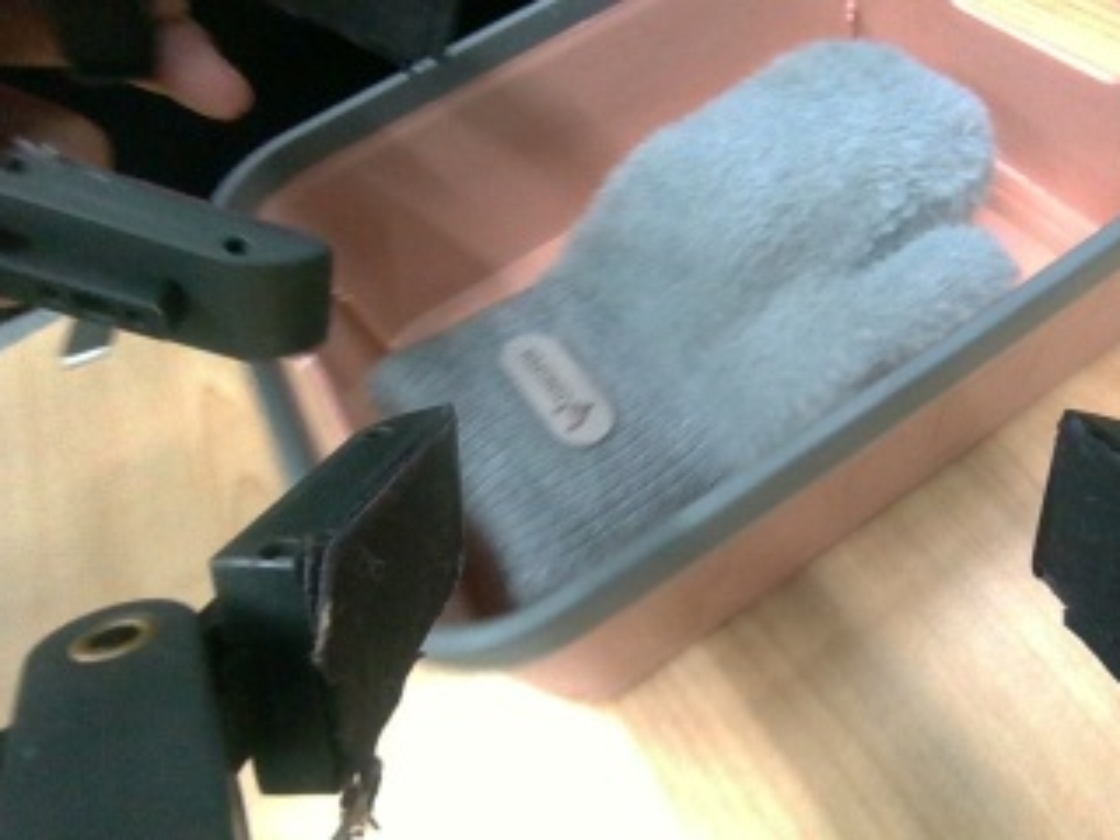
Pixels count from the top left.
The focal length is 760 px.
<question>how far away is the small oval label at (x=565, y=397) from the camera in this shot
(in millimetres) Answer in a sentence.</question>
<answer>The camera is separated from the small oval label at (x=565, y=397) by 190 millimetres.</answer>
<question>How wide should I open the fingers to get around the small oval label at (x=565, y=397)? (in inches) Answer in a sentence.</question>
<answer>A grasp on the small oval label at (x=565, y=397) requires a jaw opening of about 0.6 inches.</answer>
